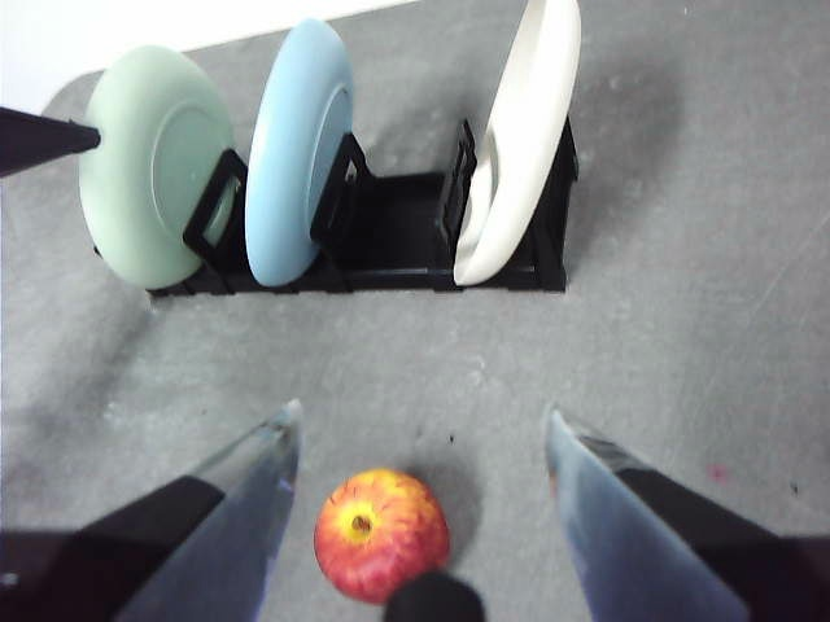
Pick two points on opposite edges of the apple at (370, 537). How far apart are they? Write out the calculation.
Actual size ≈ 7.1 cm
Endpoints: (320, 569), (433, 498)
Apparent size = √((433 − 320)² + (569 − 498)²) = 133 px
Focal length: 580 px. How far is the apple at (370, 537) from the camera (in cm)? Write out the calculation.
Distance = focal length × actual size / apparent size = 580 × 7.1 / 133 = 31.0 cm
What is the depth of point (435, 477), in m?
0.381
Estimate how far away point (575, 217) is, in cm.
44.6
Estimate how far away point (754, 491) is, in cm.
31.4
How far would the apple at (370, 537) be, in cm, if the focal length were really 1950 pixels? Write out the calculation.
Distance = focal length × actual size / apparent size = 1950 × 7.1 / 133 = 104.1 cm
